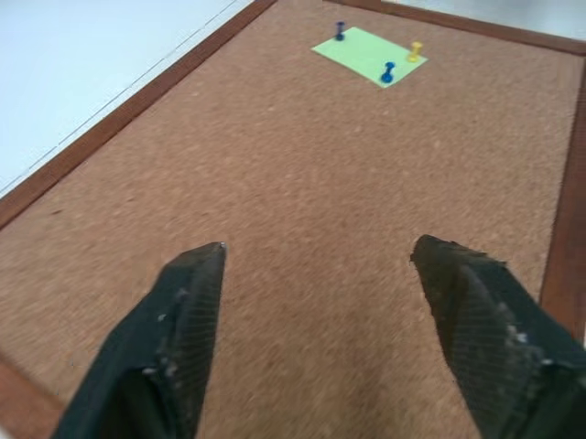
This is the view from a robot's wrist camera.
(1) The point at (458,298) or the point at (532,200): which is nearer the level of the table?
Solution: point at (532,200)
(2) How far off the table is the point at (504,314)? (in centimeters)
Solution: 9.5
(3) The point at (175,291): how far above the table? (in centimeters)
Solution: 9.4
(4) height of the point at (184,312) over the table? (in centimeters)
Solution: 9.4
